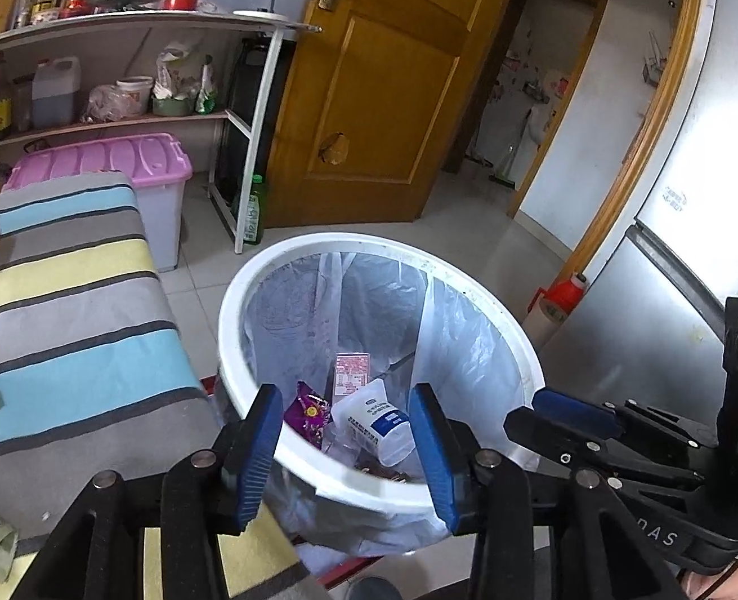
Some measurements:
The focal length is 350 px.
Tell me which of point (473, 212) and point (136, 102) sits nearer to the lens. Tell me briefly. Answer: Should be point (136, 102).
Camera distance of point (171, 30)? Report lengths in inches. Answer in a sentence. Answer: I'd estimate 28.7 inches.
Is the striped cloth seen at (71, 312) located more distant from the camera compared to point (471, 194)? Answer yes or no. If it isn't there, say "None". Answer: no
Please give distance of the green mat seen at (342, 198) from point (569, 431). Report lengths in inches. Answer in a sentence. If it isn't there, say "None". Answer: None
